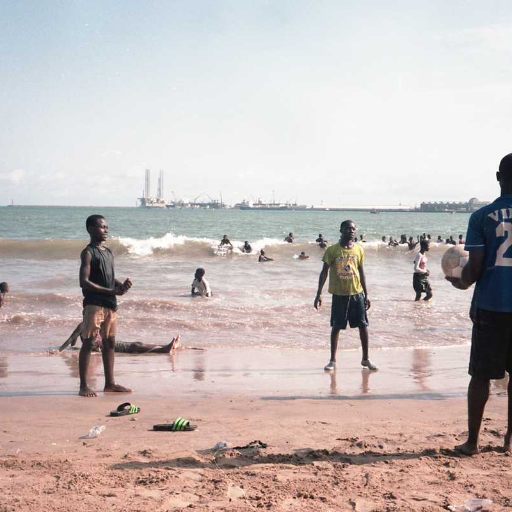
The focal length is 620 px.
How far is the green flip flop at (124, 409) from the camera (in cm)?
564.5
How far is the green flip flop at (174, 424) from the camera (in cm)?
499.2
